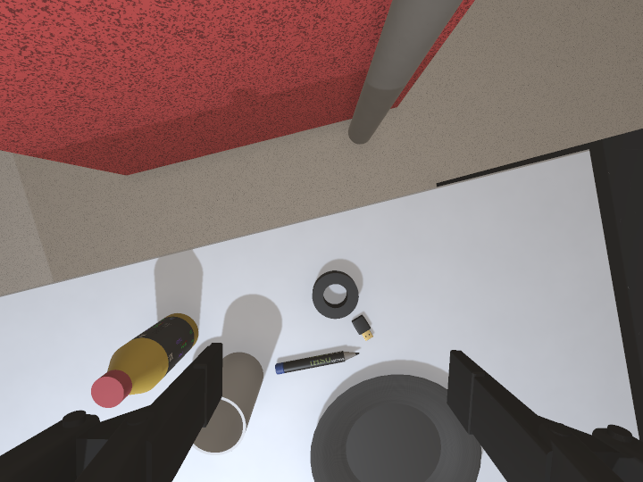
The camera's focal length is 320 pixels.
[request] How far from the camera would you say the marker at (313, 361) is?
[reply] That's 42.9 cm.
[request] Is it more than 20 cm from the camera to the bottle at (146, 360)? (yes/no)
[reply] Yes.
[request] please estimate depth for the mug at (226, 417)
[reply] Maybe 39.9 cm.
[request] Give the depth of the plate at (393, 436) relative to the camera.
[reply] Its depth is about 44.9 cm.
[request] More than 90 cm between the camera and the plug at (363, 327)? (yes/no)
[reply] No.
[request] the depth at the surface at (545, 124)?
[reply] I'd estimate 120.3 cm.
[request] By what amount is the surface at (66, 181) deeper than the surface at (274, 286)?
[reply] 77.5 cm.
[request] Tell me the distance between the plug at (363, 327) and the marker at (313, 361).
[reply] They're about 8.1 cm apart.
